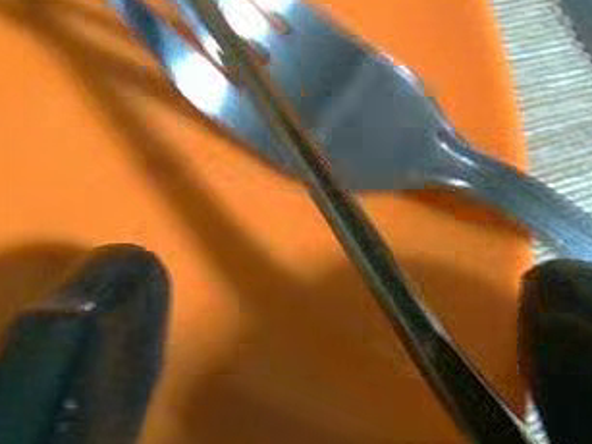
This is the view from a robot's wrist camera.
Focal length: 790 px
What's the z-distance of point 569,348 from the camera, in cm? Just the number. 8.5
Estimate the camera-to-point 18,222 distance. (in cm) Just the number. 11.1
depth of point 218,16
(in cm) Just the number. 12.7
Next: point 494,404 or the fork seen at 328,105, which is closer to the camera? point 494,404
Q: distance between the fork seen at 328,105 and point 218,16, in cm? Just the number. 2.3
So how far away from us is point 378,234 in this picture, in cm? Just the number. 11.1
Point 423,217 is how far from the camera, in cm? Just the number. 12.2
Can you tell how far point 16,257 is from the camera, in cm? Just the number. 10.8
